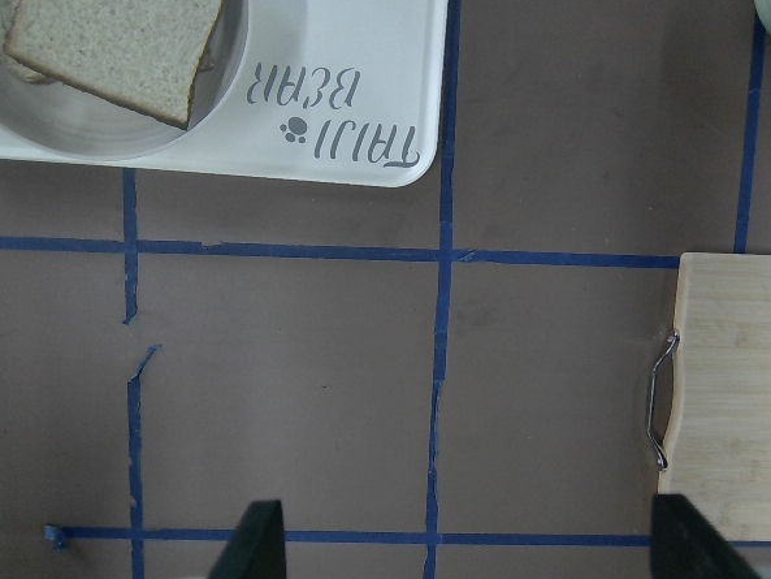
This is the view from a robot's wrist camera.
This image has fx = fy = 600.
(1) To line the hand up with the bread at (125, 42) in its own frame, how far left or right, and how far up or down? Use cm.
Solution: left: 20.8 cm / up: 19.7 cm
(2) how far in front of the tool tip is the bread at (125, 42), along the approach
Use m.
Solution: 0.264 m
